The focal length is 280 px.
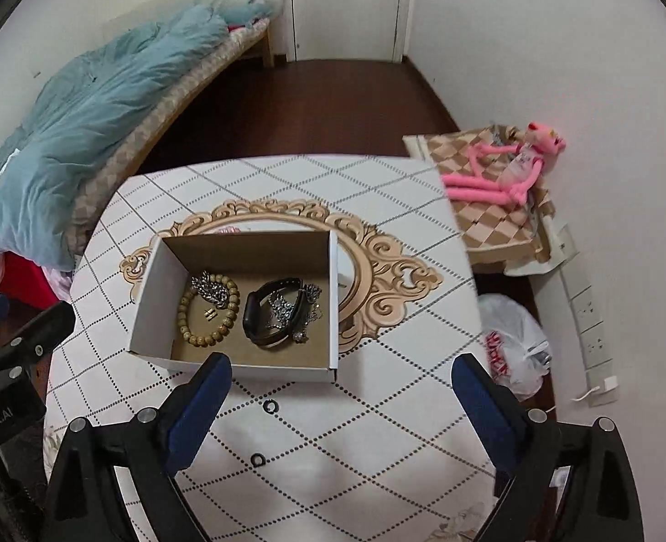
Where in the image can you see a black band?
(256, 307)

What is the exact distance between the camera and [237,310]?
10.87 inches

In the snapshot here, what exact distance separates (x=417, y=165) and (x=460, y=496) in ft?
1.411

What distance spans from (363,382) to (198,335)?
17.3 cm

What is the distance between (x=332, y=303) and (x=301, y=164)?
26.5 centimetres

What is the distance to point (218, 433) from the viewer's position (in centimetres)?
21.5

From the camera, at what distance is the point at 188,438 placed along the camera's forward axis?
0.216 ft

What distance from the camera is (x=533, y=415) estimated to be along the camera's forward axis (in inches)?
2.39

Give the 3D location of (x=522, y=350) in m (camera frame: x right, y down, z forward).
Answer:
(0.417, 0.174, 0.500)

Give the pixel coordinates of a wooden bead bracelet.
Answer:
(209, 330)

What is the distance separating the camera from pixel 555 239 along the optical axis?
1.783ft

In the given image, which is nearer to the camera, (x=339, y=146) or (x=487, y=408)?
(x=487, y=408)

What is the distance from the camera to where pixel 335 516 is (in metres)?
0.177

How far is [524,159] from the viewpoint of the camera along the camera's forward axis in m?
0.562

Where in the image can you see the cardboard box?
[330,295]

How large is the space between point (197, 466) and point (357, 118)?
146.6 centimetres

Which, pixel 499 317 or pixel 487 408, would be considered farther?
pixel 499 317

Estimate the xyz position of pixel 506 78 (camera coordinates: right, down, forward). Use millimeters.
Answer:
(578, -659, 649)

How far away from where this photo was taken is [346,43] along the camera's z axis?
168.2 centimetres
